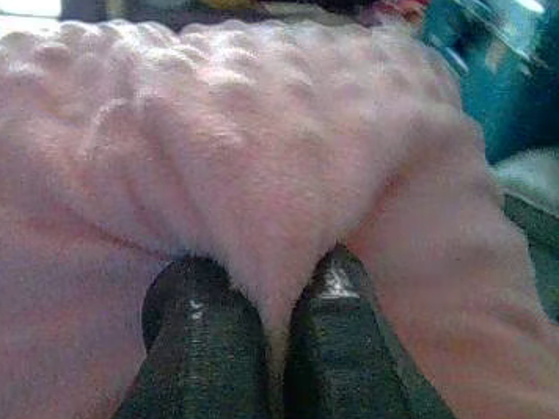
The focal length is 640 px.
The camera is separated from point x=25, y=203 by 0.11 meters.
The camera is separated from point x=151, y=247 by 0.10 meters.
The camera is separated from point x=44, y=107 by 0.13 meters.
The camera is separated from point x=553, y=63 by 0.89 meters.
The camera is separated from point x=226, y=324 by 0.07 meters.
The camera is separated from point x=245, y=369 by 0.06 meters.
